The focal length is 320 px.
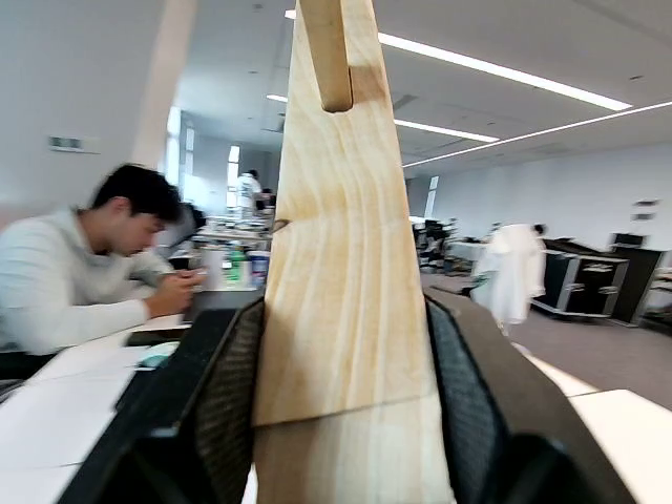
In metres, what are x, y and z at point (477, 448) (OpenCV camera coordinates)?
(0.024, 0.031, 0.057)

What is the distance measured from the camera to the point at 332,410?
0.235 feet

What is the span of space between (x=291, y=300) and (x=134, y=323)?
941 mm

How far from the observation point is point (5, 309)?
0.694 metres

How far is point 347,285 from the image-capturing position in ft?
0.275

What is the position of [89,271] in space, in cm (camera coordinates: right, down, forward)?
(-75.2, -1.2, 94.6)

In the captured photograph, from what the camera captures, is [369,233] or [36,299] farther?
[36,299]

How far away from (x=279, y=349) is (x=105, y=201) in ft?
3.683

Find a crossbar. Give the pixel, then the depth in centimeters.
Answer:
(324, 53), 10.0 centimeters

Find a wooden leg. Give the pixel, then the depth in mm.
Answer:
[342, 252], 88 mm

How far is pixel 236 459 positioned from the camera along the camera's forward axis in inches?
2.57

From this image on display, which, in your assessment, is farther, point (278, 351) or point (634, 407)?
point (634, 407)

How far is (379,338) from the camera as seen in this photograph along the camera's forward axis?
7.7 centimetres

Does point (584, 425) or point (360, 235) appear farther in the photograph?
point (360, 235)

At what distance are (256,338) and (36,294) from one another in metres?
0.928

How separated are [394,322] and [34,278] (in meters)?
0.977

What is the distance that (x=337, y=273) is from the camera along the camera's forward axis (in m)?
0.085

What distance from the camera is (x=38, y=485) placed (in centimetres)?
37.1

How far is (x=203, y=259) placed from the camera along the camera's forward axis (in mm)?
1238
